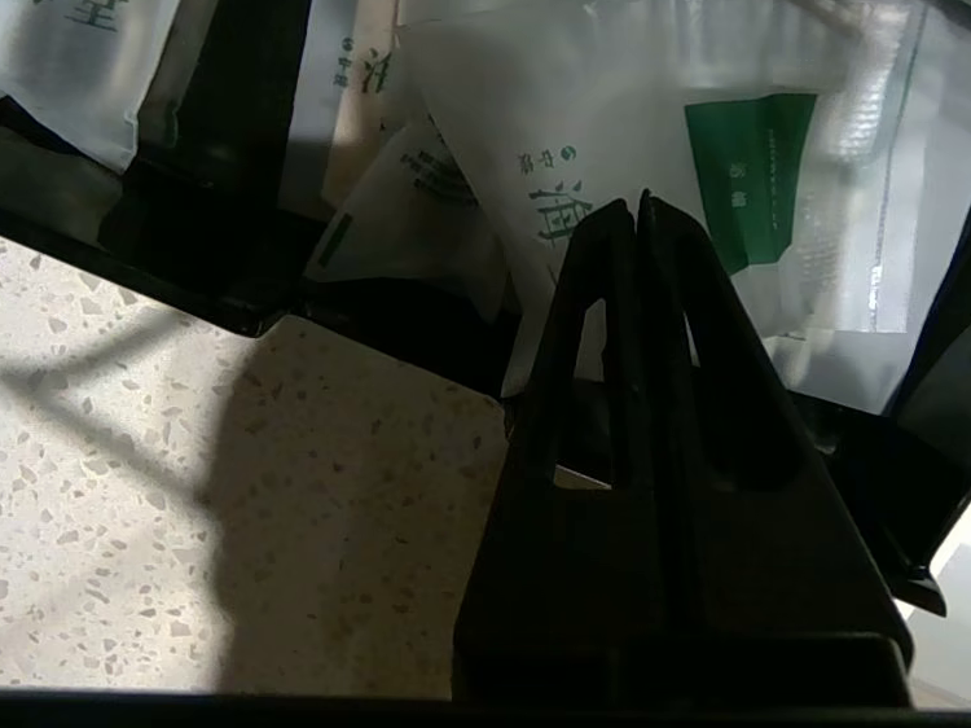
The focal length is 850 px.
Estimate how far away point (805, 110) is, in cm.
14.7
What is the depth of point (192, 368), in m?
0.194
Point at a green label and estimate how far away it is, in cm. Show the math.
Pixel: (746, 176)
Opposite edges: (749, 99), (770, 264)
Apparent span = √((770 − 749)² + (264 − 99)²) = 166 px
Physical span ≈ 3.1 cm
Distance from the camera = focal length × physical span ÷ apparent span = 850 × 3.1 ÷ 166 = 15.9 cm
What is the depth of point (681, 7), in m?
0.134
